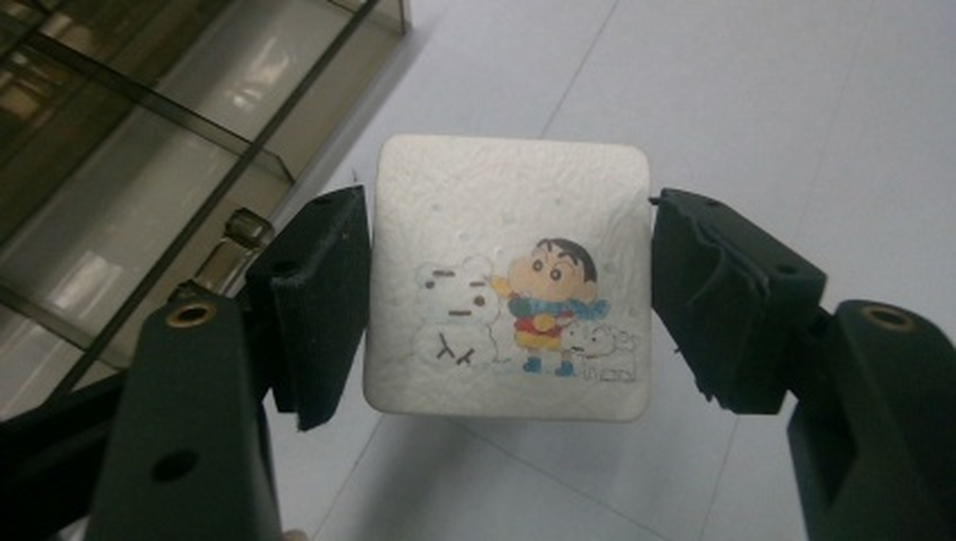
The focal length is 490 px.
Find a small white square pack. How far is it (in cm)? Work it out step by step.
Pixel: (508, 325)
Edge pixels: (374, 272), (649, 284)
Span in the image = sqrt((649 - 374)^2 + (284 - 272)^2) = 275 px
Actual span: about 5.2 cm
Depth = focal length * actual span / span in the image = 490 * 5.2 / 275 = 9.3 cm
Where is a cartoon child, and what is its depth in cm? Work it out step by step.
Pixel: (549, 287)
Edge pixels: (514, 323), (596, 292)
Span in the image = sqrt((596 - 514)^2 + (323 - 292)^2) = 88 px
Actual span: about 1.6 cm
Depth = focal length * actual span / span in the image = 490 * 1.6 / 88 = 8.9 cm
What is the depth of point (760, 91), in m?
0.182
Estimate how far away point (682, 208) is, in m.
0.088
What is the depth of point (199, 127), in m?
0.159
